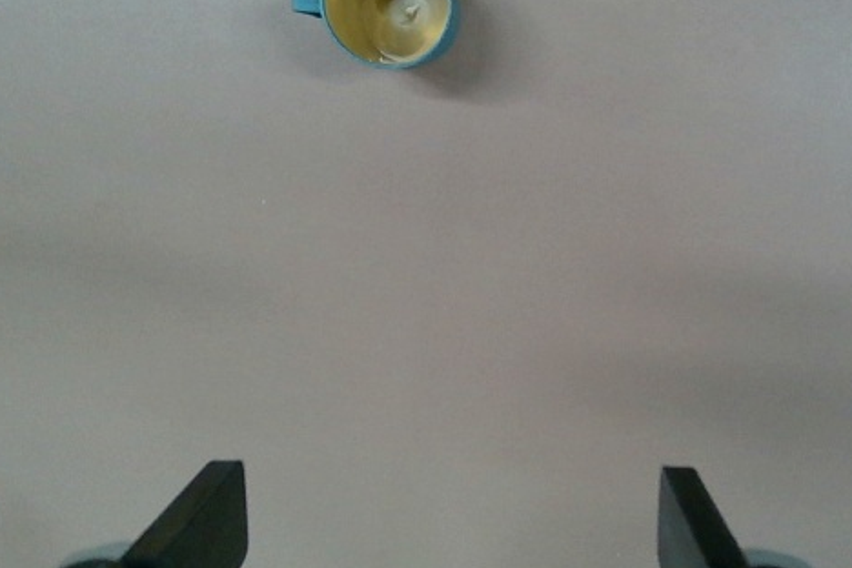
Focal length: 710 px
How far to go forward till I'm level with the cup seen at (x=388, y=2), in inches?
Approximately 15.4 inches.
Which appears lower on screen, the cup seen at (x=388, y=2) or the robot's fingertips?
The robot's fingertips.
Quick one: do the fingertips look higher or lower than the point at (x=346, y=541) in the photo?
Higher.
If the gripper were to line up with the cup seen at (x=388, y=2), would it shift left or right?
Left.
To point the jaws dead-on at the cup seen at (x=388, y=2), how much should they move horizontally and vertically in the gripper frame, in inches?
2.9 inches to the left, then 7.2 inches up.
